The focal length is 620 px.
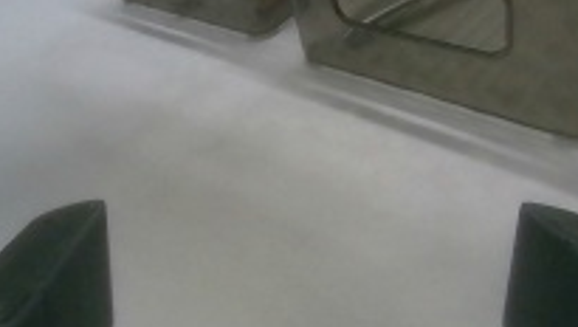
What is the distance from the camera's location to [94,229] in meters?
0.09

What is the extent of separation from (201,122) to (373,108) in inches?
3.36

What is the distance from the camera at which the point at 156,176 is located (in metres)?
0.28

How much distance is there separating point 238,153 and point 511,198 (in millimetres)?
120

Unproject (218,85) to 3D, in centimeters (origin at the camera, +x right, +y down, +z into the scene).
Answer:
(-3.8, -4.1, 32.9)

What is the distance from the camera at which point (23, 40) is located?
0.43 m

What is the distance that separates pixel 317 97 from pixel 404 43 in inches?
2.07

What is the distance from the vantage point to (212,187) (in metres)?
0.27

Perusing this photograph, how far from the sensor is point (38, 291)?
0.07 meters

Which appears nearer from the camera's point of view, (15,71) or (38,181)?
(38,181)

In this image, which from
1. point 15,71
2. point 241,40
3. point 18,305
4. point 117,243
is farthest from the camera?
point 15,71

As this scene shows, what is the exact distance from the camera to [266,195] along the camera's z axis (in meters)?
0.26

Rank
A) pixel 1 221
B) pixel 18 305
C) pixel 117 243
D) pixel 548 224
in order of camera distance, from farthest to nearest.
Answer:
1. pixel 1 221
2. pixel 117 243
3. pixel 548 224
4. pixel 18 305

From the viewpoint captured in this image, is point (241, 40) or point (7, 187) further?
point (241, 40)

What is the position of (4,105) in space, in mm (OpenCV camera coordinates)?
(-173, -35, 365)

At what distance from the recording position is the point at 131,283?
23.7cm

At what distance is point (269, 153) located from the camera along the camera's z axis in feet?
0.92

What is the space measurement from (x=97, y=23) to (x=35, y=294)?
382mm

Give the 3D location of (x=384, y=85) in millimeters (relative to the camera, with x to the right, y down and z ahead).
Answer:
(45, -37, 297)

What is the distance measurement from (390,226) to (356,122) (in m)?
0.07

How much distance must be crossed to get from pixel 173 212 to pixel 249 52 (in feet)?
0.40

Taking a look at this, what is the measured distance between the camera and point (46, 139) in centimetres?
32.7

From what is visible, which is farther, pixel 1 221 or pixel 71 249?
pixel 1 221
